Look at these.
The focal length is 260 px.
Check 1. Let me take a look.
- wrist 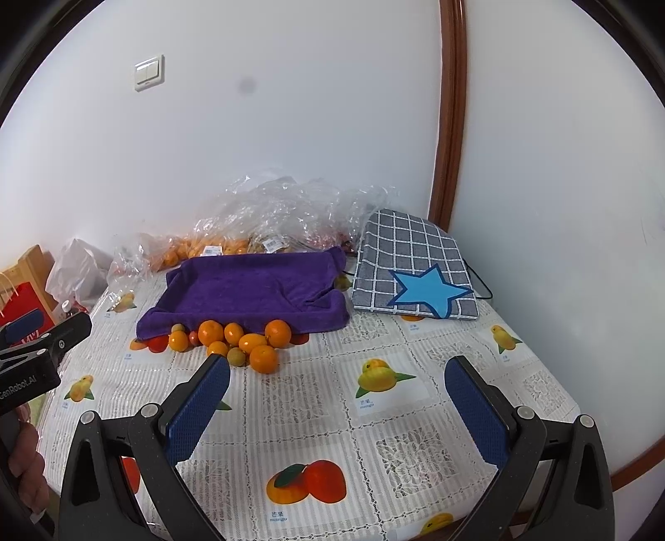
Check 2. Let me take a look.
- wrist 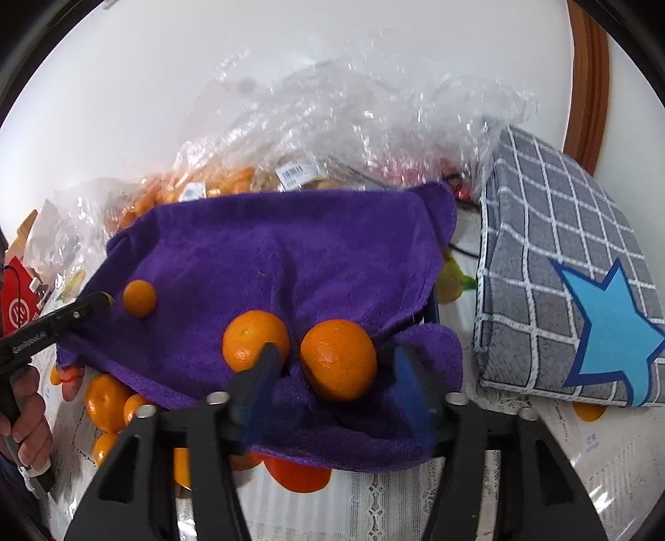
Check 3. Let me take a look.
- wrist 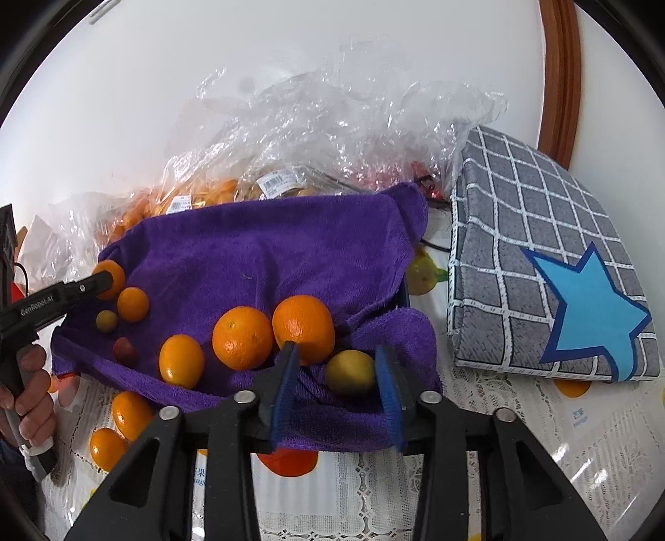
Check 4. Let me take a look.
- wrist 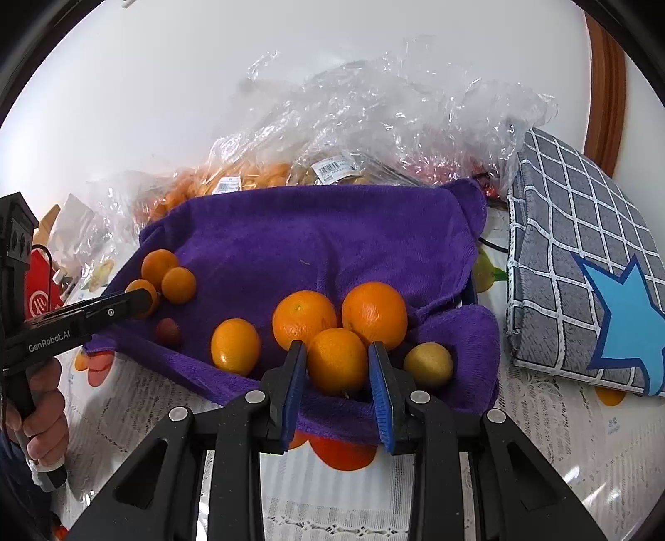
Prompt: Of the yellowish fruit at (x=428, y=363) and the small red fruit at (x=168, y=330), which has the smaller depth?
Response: the yellowish fruit

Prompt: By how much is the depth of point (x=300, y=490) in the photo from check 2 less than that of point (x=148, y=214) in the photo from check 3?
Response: 9.5 inches

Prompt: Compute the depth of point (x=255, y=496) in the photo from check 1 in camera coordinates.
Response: 7.3 inches

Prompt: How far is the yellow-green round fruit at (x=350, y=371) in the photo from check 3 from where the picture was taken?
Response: 4.9 inches

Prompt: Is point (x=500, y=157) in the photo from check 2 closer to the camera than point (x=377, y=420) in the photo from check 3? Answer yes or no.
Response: no

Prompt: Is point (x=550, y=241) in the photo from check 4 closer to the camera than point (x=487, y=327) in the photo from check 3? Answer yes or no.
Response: no

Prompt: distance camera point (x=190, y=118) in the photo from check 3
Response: 12.0 inches

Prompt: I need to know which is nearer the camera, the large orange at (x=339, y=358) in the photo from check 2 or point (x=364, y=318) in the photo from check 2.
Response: the large orange at (x=339, y=358) in the photo from check 2

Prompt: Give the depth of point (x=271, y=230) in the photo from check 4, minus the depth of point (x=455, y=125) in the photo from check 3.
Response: 2.7 inches

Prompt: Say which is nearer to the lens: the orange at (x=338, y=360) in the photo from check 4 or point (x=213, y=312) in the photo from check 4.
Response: the orange at (x=338, y=360) in the photo from check 4

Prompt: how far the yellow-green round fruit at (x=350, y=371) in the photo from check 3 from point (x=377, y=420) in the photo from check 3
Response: 1.3 inches

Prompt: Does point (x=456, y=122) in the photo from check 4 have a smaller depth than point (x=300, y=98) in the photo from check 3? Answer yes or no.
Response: yes

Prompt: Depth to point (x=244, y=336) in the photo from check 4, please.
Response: 5.6 inches

